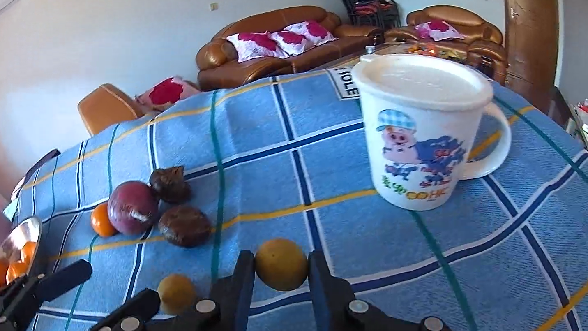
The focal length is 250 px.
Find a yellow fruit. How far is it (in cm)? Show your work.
Location: (281, 269)
Edges: (280, 237), (283, 291)
Size in the image = sqrt((283 - 280)**2 + (291 - 237)**2) = 54 px
Real size ~ 2.7 cm
Depth = focal length * real size / size in the image = 250 * 2.7 / 54 = 12.5 cm
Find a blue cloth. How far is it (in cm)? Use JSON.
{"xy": [400, 280], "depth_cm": 13.6}
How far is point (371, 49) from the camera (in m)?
1.396
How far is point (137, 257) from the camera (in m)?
0.198
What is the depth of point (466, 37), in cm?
191.5
